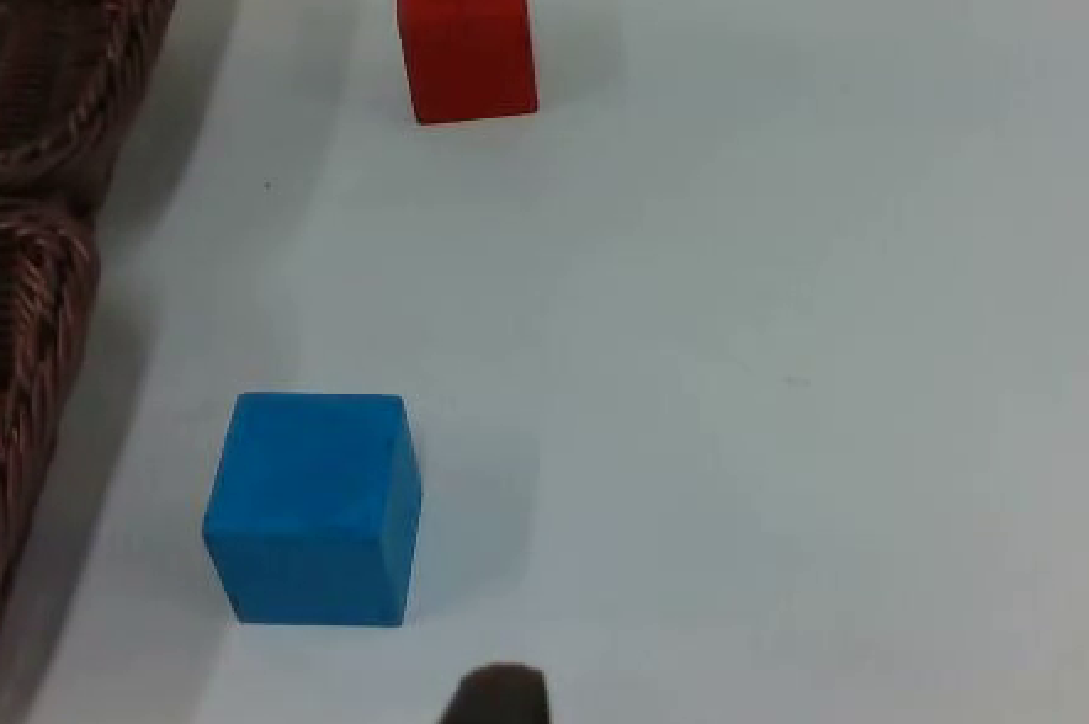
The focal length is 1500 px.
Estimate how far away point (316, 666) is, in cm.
43.2
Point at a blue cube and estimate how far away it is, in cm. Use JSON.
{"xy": [314, 510], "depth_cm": 40.9}
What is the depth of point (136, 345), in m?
0.515
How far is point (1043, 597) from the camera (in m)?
0.438
